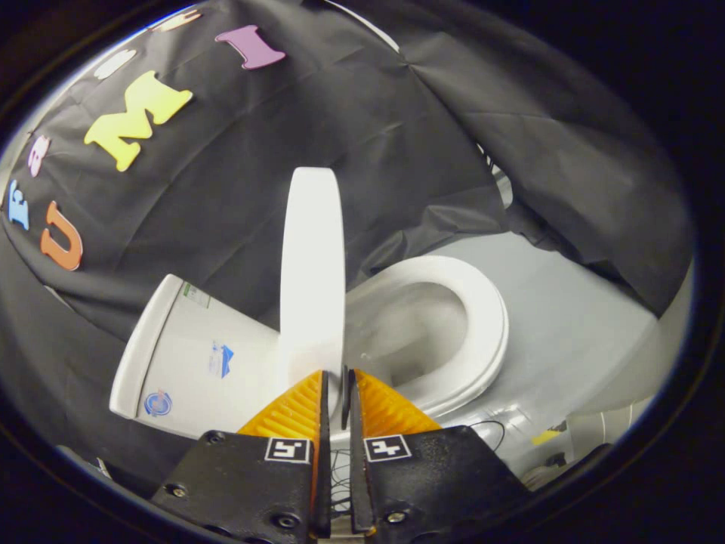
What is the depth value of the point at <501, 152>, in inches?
23.4in
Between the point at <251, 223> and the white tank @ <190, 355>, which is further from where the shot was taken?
the point at <251, 223>
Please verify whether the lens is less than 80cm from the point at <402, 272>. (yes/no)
yes
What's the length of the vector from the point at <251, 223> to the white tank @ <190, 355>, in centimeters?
64.7cm
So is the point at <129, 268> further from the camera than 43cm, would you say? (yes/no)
yes
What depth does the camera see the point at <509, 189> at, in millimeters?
1071mm
